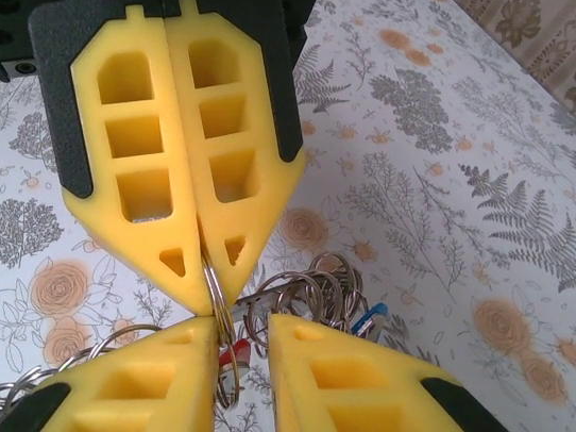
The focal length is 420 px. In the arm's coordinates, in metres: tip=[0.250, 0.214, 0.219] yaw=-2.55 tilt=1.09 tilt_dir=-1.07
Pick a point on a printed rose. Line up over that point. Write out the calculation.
Printed rose: pixel (60, 285)
Spot straight below the gripper: (188, 431)
Offset right in the image ≈ -0.097 m
Offset up in the image ≈ 0.090 m
Image right, in the arm's axes = (cos(yaw), sin(yaw)) = (cos(-2.55), sin(-2.55)) = (-0.830, -0.558)
Image up, in the arm's axes = (-sin(yaw), cos(yaw)) = (0.558, -0.830)
Move = offset right × image right + offset up × image up = -0.097 × (-0.830, -0.558) + 0.090 × (0.558, -0.830) = (0.131, -0.021) m
Goal = tip + move = (0.250, 0.214) + (0.131, -0.021) = (0.381, 0.193) m
Length of the move = √(0.131² + (-0.021)²) = 0.133 m
Lined up to begin with (within 0.02 m)? 0.133 ≥ 0.02, so no
